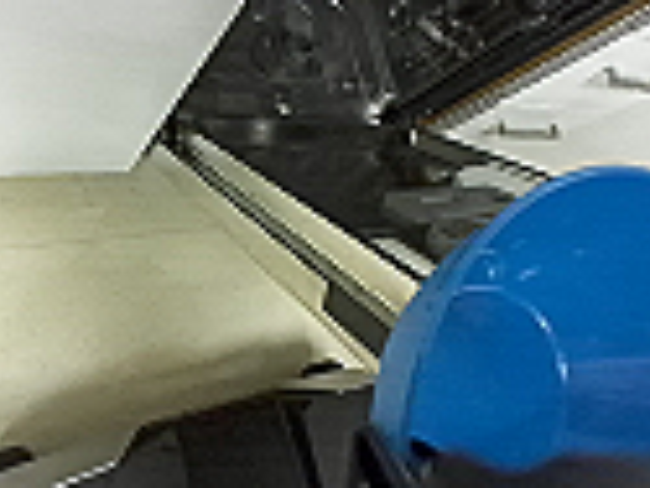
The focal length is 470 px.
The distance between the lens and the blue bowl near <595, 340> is 8.9 inches.
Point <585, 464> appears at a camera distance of 4.7 inches.
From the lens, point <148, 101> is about 24.5 inches away.
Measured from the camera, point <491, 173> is 34.0 inches away.
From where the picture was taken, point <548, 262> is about 8.3 inches away.
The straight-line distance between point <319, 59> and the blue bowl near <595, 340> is 37.4 inches.
